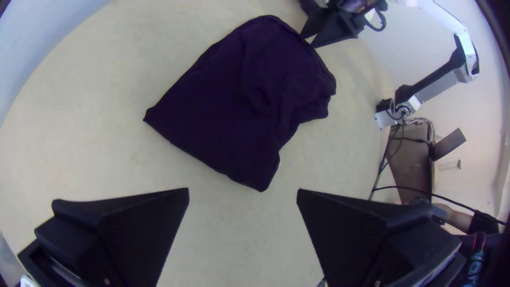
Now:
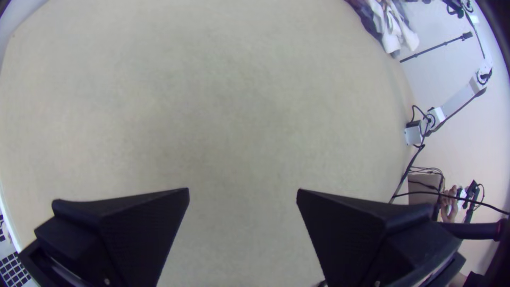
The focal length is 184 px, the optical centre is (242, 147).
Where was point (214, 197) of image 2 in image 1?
[203, 280]
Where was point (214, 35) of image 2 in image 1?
[140, 158]
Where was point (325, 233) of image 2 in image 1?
on the gripper
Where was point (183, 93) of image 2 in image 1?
hidden
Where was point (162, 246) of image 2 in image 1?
on the gripper
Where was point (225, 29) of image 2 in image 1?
[146, 143]
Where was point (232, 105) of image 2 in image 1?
[186, 220]
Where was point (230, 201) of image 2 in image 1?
[215, 278]
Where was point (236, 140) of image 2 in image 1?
[201, 243]
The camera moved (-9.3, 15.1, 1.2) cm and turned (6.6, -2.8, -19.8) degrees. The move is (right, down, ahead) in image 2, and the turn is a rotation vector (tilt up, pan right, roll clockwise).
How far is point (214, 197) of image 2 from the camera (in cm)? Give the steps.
Same point in image 1: (203, 280)
Lens distortion: too large to triangulate
Depth by eye ~ 20.2 cm
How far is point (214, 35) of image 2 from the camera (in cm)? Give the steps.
Same point in image 1: (140, 158)
Lens distortion: too large to triangulate
Depth by eye ~ 22.2 cm
